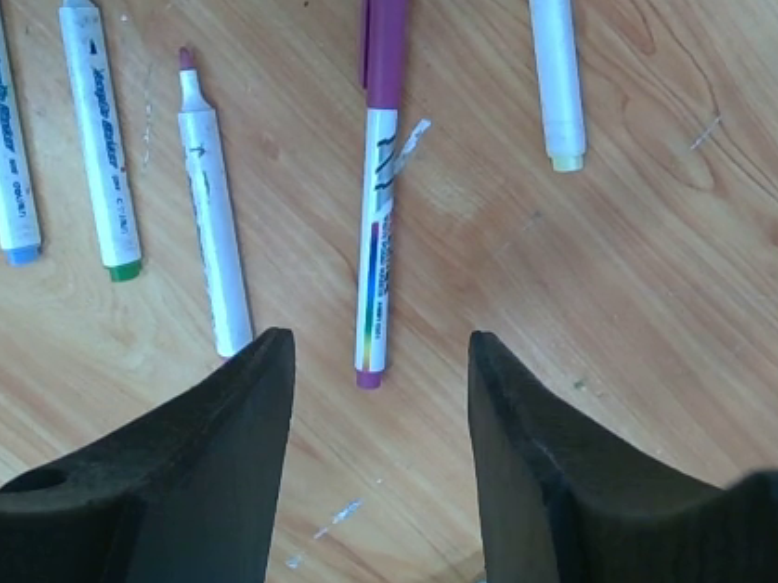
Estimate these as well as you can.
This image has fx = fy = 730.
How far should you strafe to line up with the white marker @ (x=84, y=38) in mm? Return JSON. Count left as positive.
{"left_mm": 100}
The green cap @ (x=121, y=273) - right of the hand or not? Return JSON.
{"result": false}
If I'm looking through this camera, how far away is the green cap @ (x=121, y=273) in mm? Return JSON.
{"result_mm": 251}
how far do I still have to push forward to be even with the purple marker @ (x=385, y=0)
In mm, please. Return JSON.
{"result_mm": 129}
